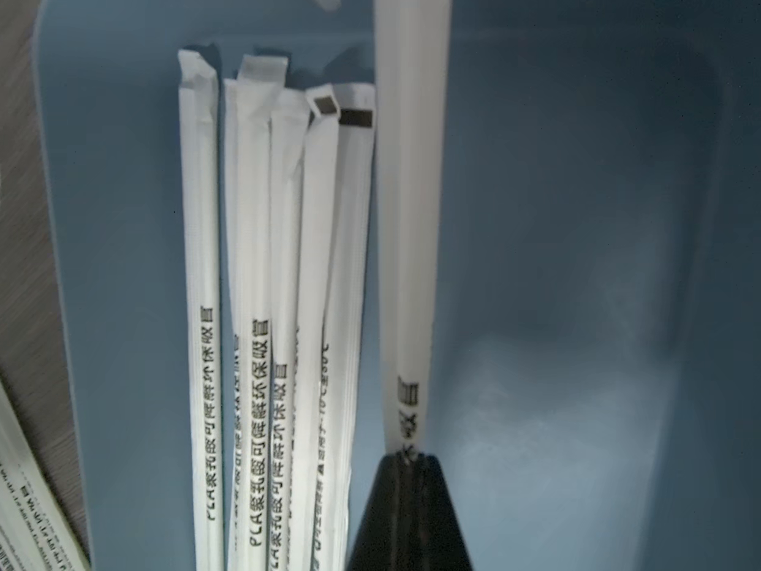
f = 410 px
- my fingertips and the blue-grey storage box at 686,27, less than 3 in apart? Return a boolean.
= False
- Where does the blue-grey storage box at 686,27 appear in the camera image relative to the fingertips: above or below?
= Above
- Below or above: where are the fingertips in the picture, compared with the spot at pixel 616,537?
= Above
